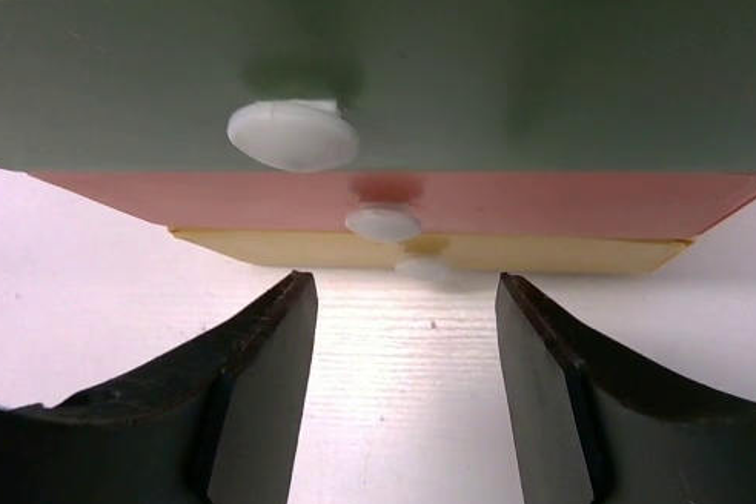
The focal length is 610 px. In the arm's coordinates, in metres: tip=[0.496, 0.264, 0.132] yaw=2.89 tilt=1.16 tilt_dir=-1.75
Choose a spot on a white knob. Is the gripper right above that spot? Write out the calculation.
White knob: at (292, 134)
Going straight down, the gripper lands at: (455, 334)
Gap right in the picture ≈ -0.005 m
Gap up in the picture ≈ 0.013 m
Picture right, in the arm's axes = (cos(yaw), sin(yaw)) = (cos(2.89), sin(2.89)) = (-0.969, 0.249)
Picture up, in the arm's axes = (-sin(yaw), cos(yaw)) = (-0.249, -0.969)
Move = gap right * picture right + gap up * picture up = -0.005 * (-0.969, 0.249) + 0.013 * (-0.249, -0.969) = (0.002, -0.014) m
Target = tip + move = (0.496, 0.264) + (0.002, -0.014) = (0.498, 0.250) m
Distance to move = sqrt(0.002^2 + (-0.014)^2) = 0.014 m
Lined up (within 0.02 m)? 0.014 < 0.02, so yes
